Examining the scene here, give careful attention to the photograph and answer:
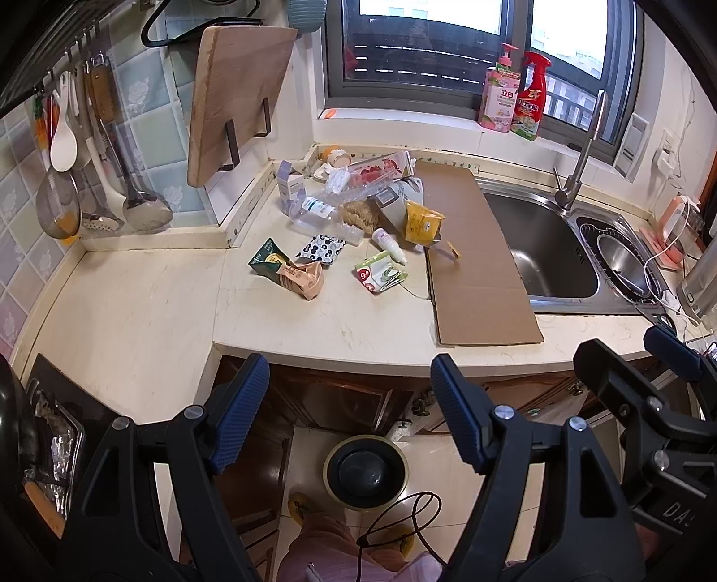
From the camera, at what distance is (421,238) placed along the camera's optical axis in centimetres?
48.7

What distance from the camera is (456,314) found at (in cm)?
39.6

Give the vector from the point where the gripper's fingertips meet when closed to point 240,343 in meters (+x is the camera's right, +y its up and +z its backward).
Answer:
(-0.164, -0.050, -0.243)

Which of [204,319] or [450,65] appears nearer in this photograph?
[204,319]

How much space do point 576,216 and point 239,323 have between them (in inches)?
38.90

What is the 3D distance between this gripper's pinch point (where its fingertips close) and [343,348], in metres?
0.246

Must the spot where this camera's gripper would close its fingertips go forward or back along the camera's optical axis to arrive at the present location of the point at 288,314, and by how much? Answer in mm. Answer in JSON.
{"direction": "forward", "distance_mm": 277}

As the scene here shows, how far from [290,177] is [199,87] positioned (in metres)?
0.282

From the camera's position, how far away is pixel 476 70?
0.698 meters

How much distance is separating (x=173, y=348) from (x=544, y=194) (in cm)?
109.1

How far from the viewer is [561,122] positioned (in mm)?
737

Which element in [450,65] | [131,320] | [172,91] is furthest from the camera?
[450,65]

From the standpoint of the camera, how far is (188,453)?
6.7cm

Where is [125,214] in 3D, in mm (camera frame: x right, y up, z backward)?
(-516, 161, -453)

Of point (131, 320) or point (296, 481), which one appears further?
point (296, 481)

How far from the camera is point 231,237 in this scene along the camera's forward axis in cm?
52.5

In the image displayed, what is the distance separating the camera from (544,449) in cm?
7.2

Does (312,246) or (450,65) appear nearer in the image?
(312,246)

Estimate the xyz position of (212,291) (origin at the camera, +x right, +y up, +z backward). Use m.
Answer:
(-0.247, -0.011, -0.441)

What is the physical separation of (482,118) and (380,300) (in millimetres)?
775

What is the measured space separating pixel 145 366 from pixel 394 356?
1.317 ft

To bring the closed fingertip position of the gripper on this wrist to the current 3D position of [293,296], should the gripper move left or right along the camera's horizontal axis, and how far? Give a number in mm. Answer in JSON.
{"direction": "left", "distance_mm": 95}

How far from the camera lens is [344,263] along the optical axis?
48.1cm

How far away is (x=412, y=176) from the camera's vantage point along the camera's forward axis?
570 mm

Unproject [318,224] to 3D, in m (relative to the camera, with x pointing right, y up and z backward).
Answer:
(-0.069, 0.118, -0.534)

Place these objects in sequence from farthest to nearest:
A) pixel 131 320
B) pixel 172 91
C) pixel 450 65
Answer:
pixel 450 65 → pixel 131 320 → pixel 172 91

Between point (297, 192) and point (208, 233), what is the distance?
0.206 metres
